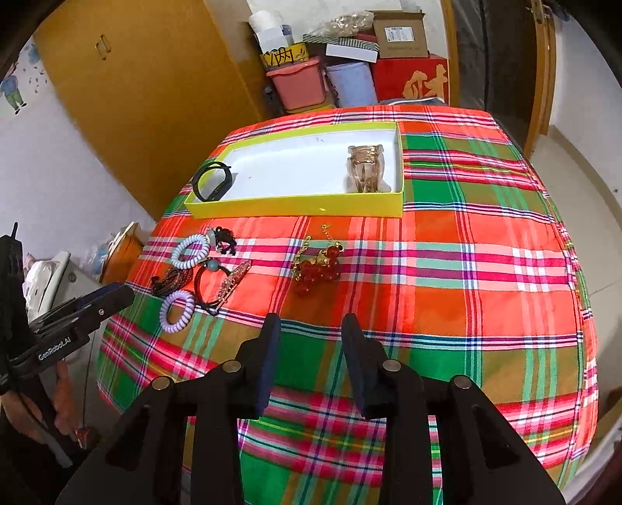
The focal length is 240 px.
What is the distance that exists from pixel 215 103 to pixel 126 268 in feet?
2.253

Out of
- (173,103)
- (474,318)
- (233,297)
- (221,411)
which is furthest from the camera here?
(173,103)

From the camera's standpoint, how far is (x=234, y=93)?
2.030 ft

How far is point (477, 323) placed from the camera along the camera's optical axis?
14.6 centimetres

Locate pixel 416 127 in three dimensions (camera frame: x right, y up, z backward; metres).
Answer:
(0.167, 0.209, -0.305)

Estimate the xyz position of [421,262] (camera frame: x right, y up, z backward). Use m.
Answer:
(0.096, -0.002, -0.189)

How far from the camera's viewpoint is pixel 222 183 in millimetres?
329

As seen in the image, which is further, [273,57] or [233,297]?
[273,57]

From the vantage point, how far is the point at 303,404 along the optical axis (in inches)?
6.00

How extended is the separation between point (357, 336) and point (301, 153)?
0.997ft

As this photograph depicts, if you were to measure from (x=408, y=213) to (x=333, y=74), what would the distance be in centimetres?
93.0

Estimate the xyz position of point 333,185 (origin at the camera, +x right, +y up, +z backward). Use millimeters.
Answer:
(28, 88, -271)

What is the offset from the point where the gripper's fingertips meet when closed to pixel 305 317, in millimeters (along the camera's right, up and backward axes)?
(-5, -10, -63)

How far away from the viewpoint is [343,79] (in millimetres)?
788

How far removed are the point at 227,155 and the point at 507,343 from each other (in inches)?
17.62

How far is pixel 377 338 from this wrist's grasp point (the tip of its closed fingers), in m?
0.066

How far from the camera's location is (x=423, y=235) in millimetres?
203

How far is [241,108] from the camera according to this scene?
2.200 feet

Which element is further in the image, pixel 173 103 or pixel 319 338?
pixel 173 103

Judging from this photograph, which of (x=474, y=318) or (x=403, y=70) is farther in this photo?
(x=403, y=70)

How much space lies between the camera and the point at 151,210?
1069mm

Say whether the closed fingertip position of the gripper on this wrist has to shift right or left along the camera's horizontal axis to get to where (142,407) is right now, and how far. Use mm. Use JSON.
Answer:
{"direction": "left", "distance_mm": 54}

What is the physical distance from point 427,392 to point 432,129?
36.9 cm

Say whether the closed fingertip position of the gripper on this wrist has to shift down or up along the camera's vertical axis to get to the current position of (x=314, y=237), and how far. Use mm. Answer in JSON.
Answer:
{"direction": "up", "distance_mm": 59}

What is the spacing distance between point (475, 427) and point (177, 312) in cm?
27.3

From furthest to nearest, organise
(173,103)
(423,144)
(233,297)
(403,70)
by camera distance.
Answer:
(403,70)
(173,103)
(423,144)
(233,297)

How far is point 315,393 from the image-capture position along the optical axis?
0.155 metres
